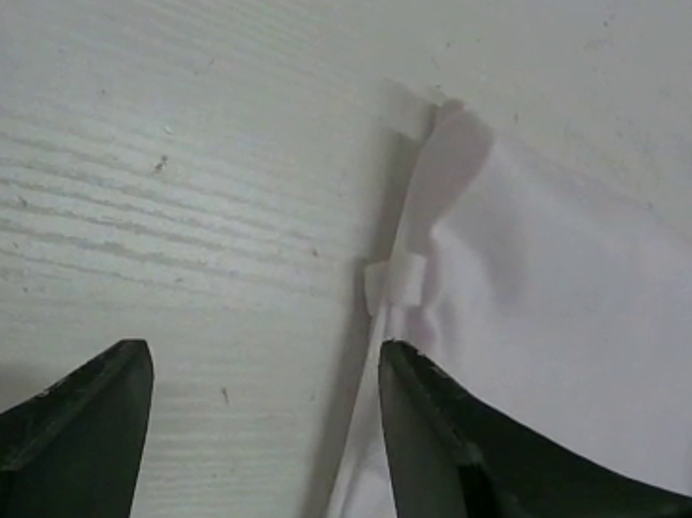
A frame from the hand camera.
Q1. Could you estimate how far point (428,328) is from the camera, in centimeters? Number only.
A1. 23.4

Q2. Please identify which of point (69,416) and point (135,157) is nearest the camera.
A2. point (69,416)

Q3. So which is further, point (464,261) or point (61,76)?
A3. point (464,261)

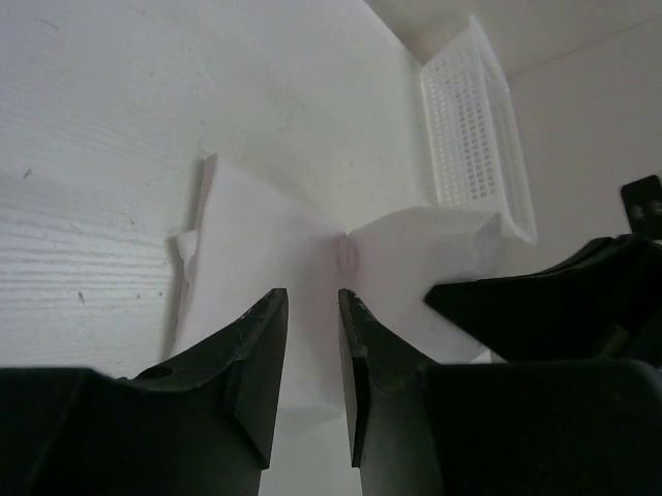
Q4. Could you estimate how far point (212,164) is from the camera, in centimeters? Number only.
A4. 28.6

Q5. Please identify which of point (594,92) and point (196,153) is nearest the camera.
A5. point (196,153)

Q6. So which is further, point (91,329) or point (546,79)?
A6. point (546,79)

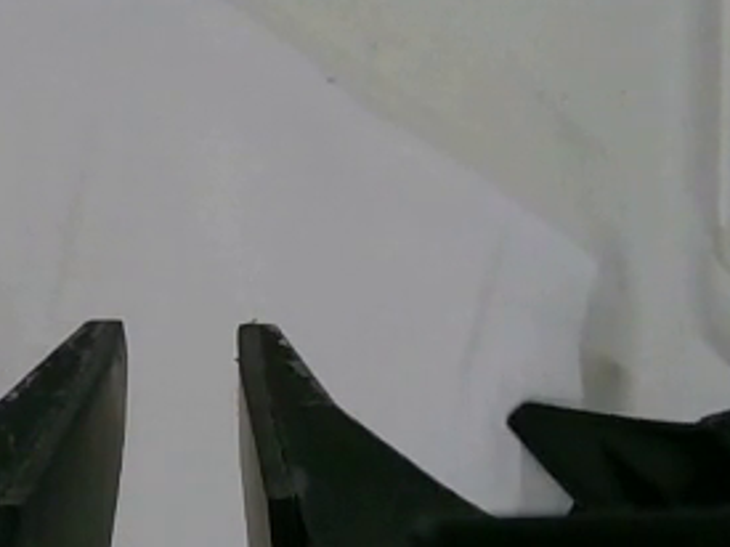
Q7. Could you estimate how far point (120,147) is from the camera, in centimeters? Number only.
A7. 25.0

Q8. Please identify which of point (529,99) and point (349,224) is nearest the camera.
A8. point (349,224)

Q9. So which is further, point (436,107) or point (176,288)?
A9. point (436,107)

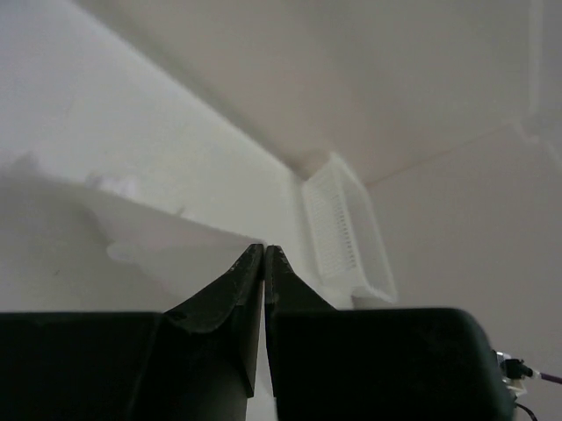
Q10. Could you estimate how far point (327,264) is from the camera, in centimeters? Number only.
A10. 75.7

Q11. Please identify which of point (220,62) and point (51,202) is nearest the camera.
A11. point (51,202)

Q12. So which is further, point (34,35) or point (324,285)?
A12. point (324,285)

